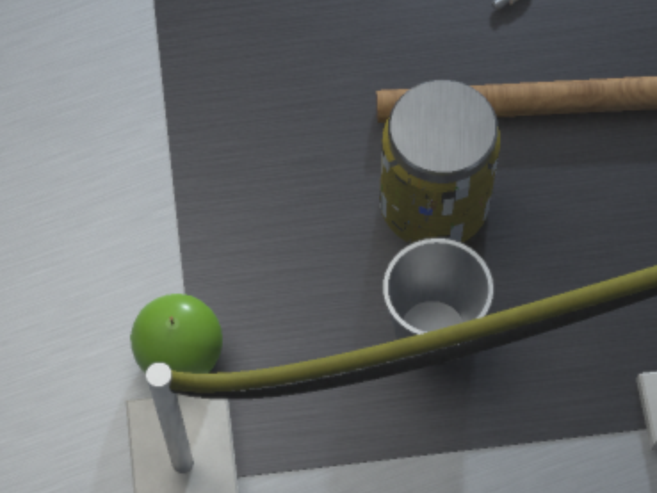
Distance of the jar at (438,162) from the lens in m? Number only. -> 1.20
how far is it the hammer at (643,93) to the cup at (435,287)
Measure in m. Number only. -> 0.23
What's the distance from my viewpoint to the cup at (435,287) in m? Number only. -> 1.27
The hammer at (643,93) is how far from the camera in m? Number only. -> 1.33
